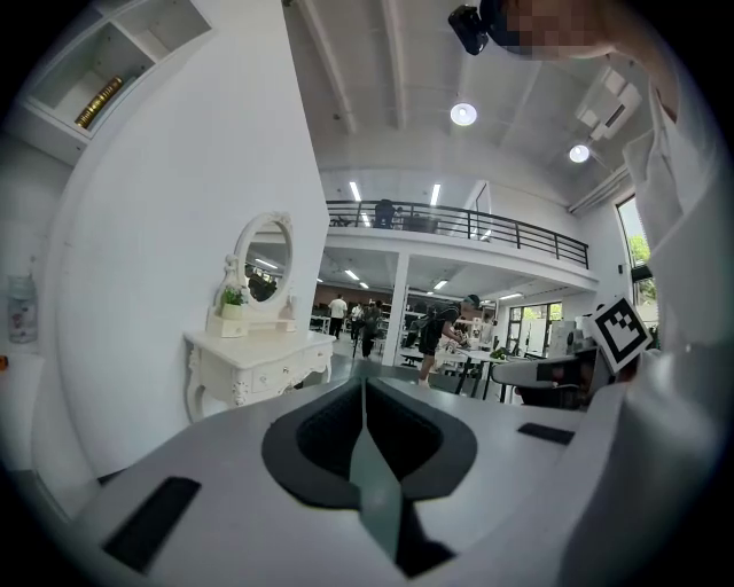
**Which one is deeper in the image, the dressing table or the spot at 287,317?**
The spot at 287,317 sits farther back.

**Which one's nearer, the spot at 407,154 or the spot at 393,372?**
The spot at 393,372 is closer to the camera.

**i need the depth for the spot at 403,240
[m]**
I'd say 3.37 metres.

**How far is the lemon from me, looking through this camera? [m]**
I don't see any lemon in this image.

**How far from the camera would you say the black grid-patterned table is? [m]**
I don't see the black grid-patterned table anywhere in the frame.

